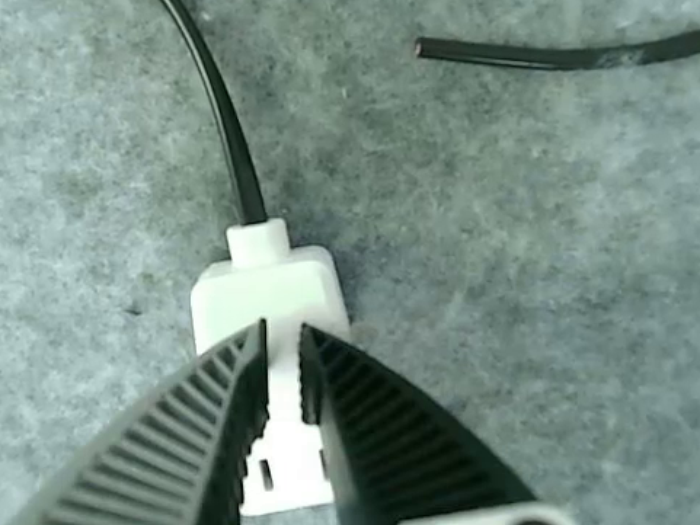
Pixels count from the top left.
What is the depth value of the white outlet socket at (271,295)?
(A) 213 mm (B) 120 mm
(B)
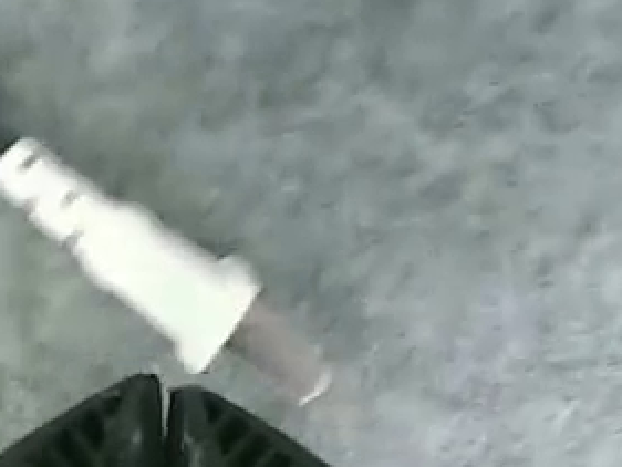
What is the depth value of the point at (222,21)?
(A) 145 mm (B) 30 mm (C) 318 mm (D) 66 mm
(A)
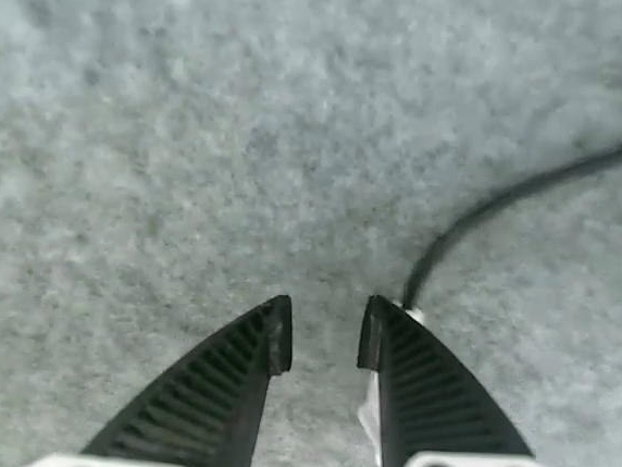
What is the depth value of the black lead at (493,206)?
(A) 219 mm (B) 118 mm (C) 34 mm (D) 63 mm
(B)
